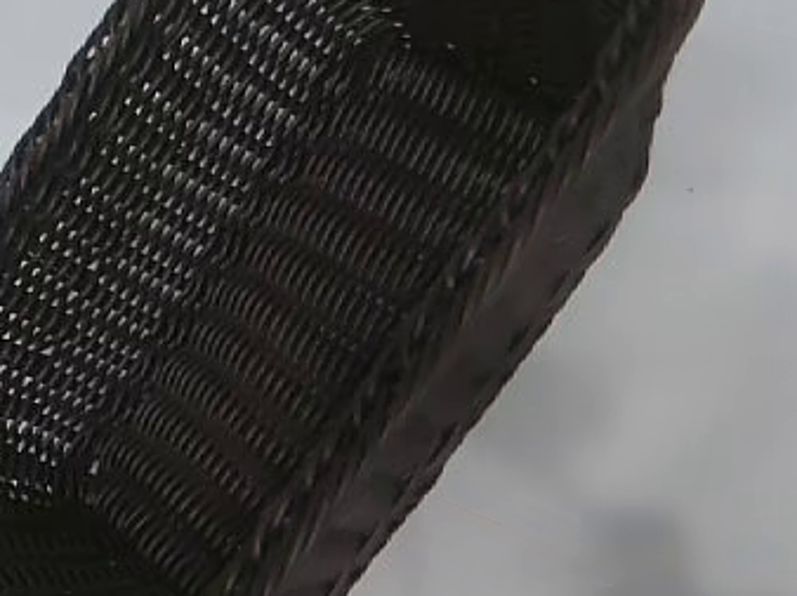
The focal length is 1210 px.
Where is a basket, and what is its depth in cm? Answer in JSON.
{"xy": [333, 161], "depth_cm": 45.3}
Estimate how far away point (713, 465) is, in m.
0.362
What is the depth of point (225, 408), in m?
0.455
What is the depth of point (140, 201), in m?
0.436
